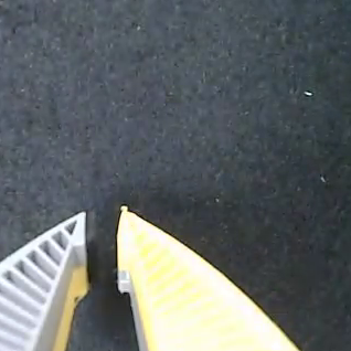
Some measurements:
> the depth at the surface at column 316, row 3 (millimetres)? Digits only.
166
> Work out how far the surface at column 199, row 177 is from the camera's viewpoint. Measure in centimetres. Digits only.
15.4
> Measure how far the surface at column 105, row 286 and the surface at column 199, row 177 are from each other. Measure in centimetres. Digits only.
4.3
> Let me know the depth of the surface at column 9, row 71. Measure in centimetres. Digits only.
14.8
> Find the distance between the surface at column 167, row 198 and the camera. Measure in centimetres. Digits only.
15.2
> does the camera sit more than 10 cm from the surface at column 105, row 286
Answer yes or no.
yes
